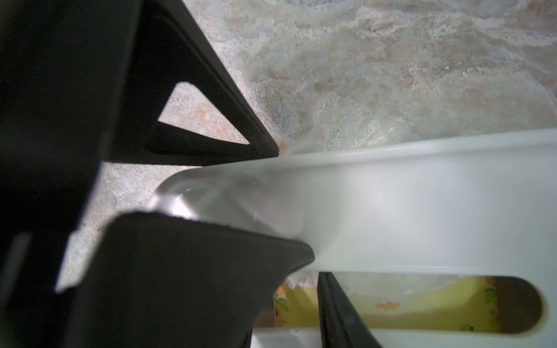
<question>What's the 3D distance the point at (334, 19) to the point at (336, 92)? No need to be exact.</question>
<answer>About 5cm</answer>
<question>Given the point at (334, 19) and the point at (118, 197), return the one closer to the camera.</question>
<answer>The point at (334, 19)</answer>
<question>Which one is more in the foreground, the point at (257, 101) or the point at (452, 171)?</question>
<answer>The point at (452, 171)</answer>
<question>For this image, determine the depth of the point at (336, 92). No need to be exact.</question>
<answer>About 15cm</answer>
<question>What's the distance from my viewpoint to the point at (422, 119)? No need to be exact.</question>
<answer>About 14cm</answer>
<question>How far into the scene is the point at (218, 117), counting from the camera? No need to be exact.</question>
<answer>About 16cm</answer>
